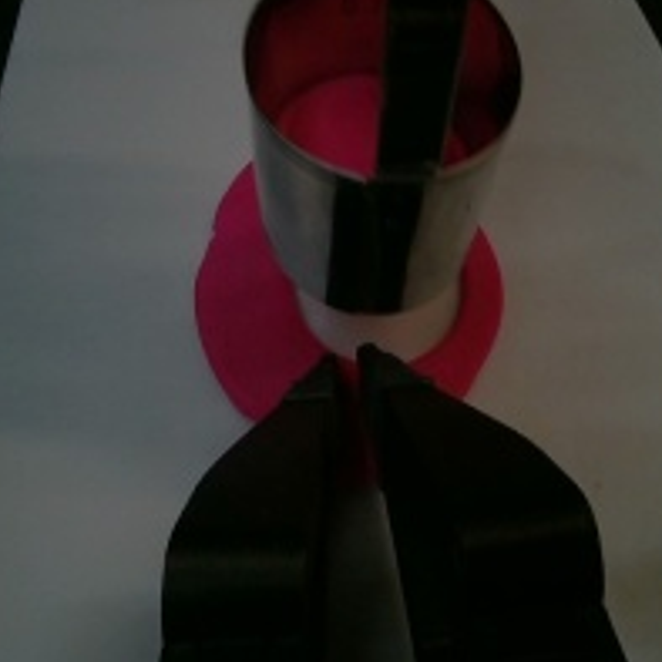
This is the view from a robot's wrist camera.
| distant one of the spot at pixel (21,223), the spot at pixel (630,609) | The spot at pixel (21,223) |
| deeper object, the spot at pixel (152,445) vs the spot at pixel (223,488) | The spot at pixel (152,445) |
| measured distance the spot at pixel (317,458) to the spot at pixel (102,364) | 96 millimetres |
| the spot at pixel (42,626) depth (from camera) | 136 millimetres |
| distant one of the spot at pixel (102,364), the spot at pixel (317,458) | The spot at pixel (102,364) |
